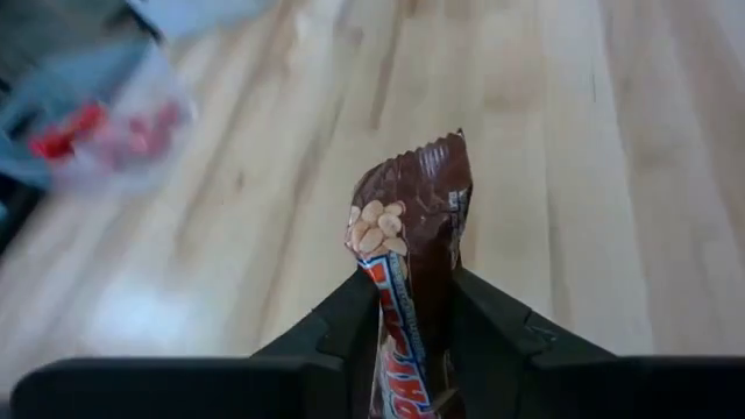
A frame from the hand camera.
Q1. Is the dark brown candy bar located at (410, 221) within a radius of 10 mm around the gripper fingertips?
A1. No.

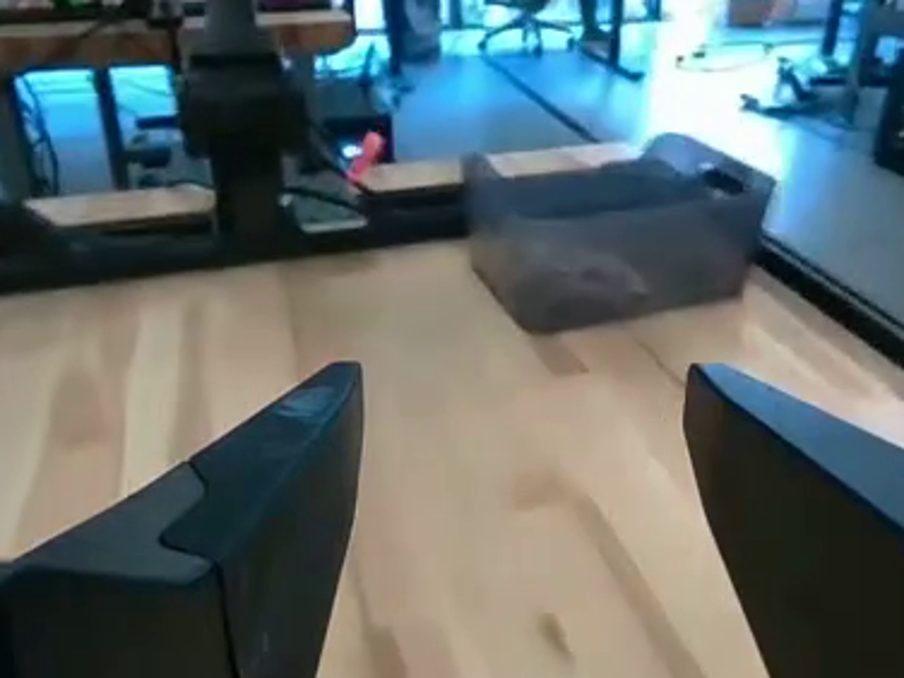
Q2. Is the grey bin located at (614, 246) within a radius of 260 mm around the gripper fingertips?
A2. No.

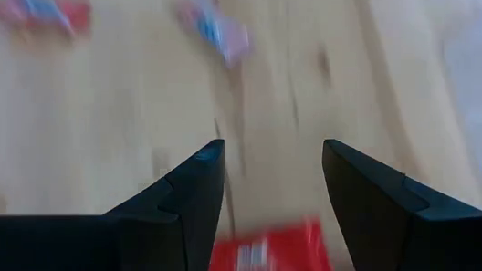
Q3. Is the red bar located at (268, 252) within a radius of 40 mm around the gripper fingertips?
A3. No.

